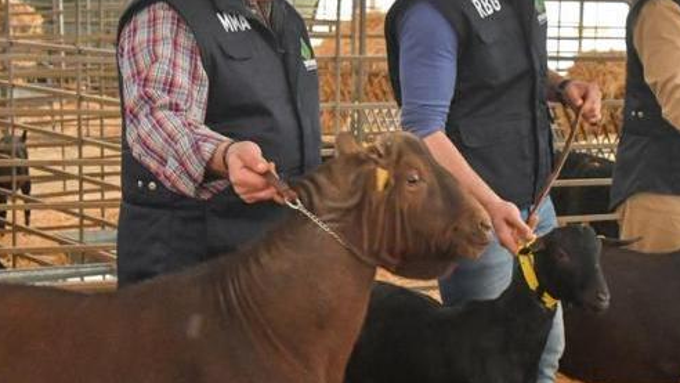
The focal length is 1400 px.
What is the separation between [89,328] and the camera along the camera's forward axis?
10.9 feet

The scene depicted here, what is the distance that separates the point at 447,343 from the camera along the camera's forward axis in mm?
4216

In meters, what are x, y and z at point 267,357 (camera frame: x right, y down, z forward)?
(-0.17, 0.39, 3.29)

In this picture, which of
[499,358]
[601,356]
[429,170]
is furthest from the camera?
[601,356]

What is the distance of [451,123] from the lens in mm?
4243

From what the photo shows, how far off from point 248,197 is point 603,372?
236 cm

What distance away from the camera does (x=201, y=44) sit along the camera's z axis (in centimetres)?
346

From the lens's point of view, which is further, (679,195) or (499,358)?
(679,195)

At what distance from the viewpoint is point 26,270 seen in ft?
23.3

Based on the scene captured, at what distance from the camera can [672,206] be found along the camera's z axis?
5.19 meters

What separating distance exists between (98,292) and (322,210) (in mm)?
601

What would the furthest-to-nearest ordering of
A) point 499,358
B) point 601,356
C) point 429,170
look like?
point 601,356, point 499,358, point 429,170

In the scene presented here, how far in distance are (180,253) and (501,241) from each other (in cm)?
85

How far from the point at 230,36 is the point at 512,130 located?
1.10 metres

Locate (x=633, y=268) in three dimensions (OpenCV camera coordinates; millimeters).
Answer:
(1075, 283, 5083)

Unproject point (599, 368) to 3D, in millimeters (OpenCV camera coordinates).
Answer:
(945, 645, 5060)

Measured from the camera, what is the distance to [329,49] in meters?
16.1

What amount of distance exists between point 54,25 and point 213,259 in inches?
404

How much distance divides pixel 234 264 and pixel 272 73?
1.80ft

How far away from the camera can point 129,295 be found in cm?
339

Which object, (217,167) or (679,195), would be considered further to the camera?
(679,195)

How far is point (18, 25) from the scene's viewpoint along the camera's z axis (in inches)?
660
